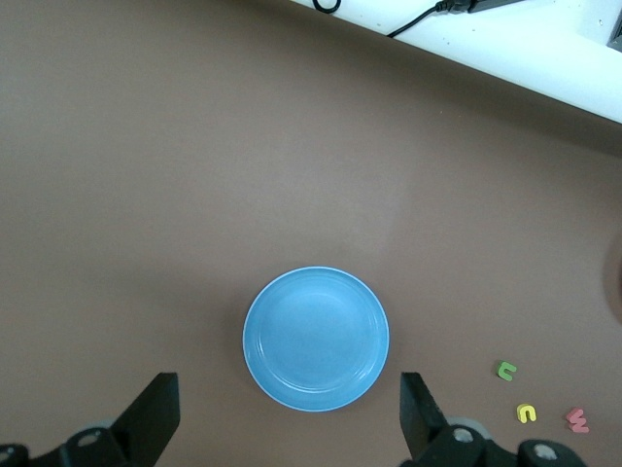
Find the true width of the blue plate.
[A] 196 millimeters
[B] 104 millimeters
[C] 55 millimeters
A
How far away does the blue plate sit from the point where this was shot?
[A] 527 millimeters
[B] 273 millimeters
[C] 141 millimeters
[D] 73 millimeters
A
